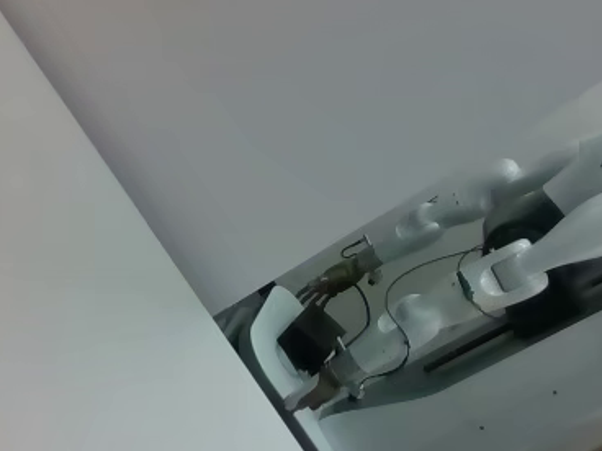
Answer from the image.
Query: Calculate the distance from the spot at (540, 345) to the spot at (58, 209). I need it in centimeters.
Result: Around 151.9 centimeters.
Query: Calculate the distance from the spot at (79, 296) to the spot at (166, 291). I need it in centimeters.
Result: Around 10.5 centimeters.
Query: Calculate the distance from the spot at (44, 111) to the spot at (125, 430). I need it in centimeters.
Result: Around 23.6 centimeters.
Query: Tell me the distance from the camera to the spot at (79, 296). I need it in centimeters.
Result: Around 56.8 centimeters.
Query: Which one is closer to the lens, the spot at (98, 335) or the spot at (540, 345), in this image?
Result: The spot at (98, 335).
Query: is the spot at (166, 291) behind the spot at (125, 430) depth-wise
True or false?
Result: True.
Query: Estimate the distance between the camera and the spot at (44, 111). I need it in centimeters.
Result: Around 65.7 centimeters.
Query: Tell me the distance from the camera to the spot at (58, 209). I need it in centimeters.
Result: Around 60.0 centimeters.
